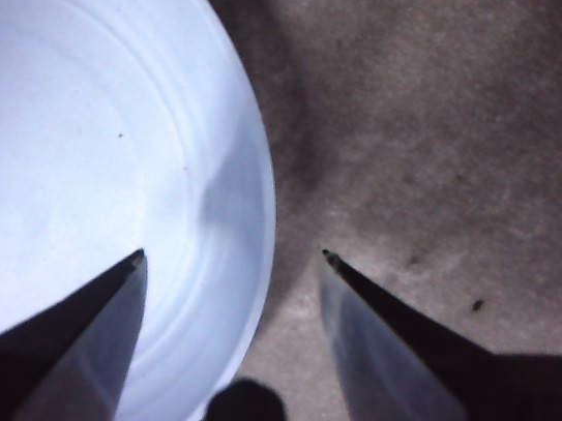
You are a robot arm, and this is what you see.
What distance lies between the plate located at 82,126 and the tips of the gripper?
67 millimetres
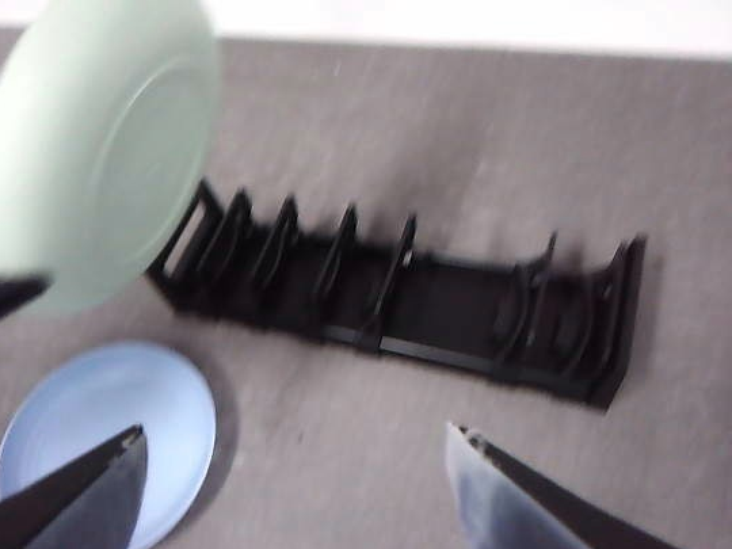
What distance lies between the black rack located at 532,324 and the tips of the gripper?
400 millimetres
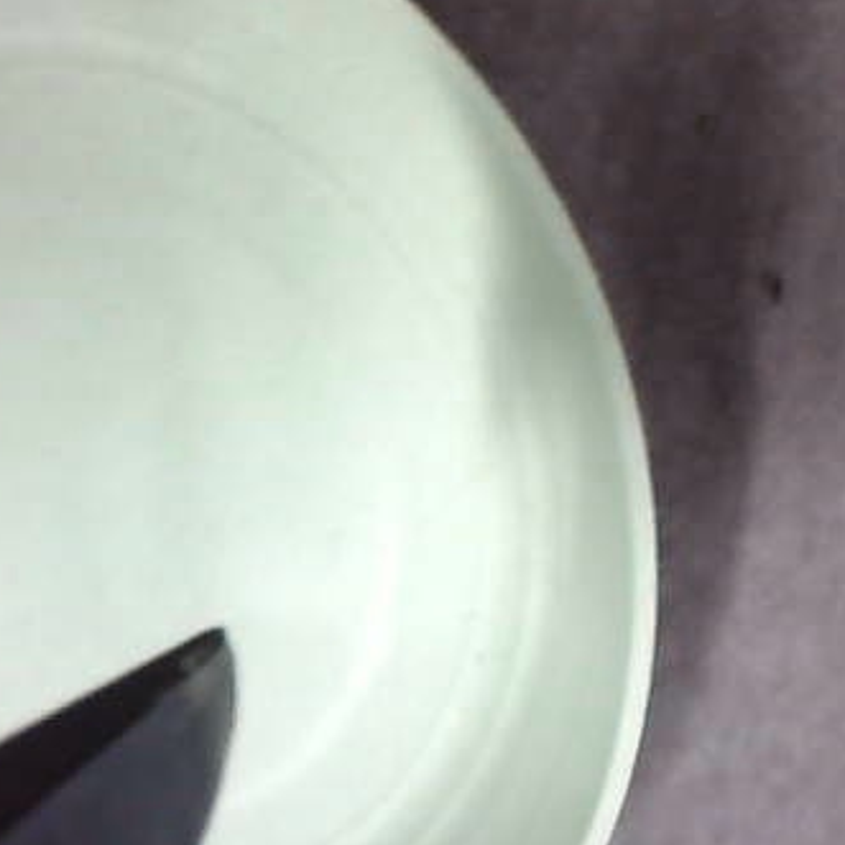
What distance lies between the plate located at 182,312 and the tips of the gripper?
96 millimetres
